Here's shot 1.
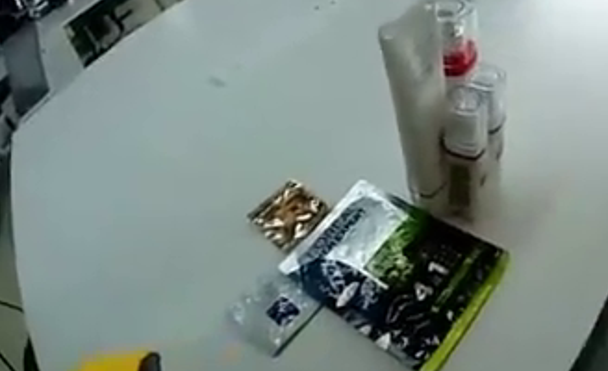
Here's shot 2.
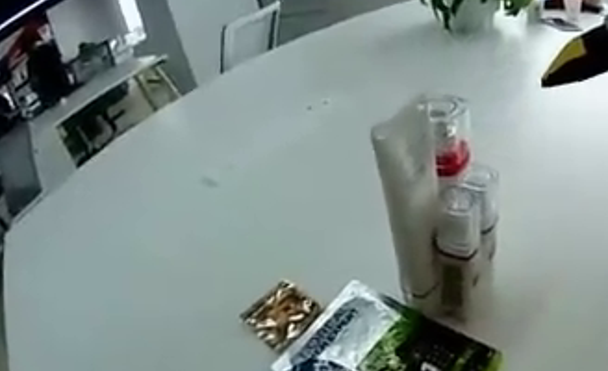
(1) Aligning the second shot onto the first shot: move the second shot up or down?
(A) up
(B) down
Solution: (A)
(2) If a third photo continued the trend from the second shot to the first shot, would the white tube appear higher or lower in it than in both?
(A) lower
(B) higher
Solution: (B)
